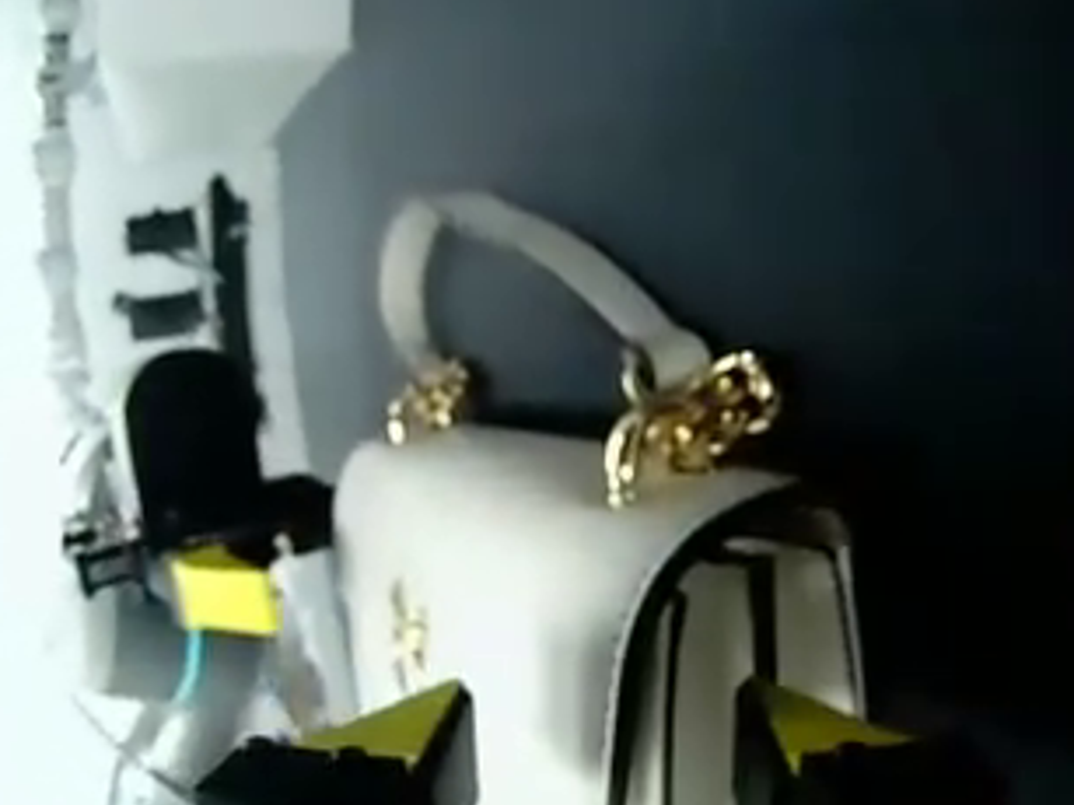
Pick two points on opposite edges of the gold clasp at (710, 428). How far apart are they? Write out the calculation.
Actual size ~ 3.1 cm
Edge pixels: (613, 428), (771, 428)
Size in pixels = 771 - 613 = 158 px
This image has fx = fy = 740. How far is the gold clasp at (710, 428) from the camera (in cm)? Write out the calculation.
Distance from the camera = focal length * actual size / size in pixels = 740 * 3.1 / 158 = 14.5 cm
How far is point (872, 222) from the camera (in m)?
0.12
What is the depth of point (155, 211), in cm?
172.6
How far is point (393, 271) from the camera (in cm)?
28.9
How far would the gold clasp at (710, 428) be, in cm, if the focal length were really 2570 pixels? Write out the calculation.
Distance from the camera = focal length * actual size / size in pixels = 2570 * 3.1 / 158 = 50.4 cm
